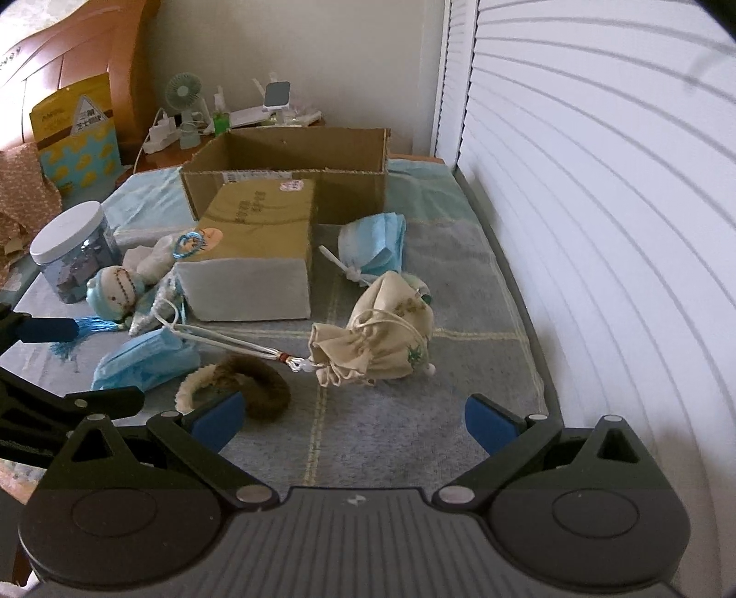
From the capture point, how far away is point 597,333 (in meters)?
0.17

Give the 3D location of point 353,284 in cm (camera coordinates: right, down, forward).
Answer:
(-0.1, -2.7, 28.5)

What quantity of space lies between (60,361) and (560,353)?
1.370 ft

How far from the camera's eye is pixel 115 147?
2.356ft

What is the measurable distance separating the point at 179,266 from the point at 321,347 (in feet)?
0.41

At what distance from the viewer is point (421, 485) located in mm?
171

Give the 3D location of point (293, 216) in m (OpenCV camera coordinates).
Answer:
(-0.047, -0.077, 0.251)

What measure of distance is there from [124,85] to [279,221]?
895 mm

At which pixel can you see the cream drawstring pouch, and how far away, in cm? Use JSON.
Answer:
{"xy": [382, 331], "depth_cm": 18.3}

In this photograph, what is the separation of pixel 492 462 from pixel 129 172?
93.1cm

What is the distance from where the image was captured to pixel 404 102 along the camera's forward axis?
0.87 m

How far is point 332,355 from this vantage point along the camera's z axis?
6.82 inches

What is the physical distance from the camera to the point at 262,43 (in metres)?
0.74

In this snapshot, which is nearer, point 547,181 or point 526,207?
point 547,181

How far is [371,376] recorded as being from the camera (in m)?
0.19

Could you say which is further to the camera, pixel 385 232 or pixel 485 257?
pixel 485 257

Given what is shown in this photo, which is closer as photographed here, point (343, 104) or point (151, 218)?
point (151, 218)

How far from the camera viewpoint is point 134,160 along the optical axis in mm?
774
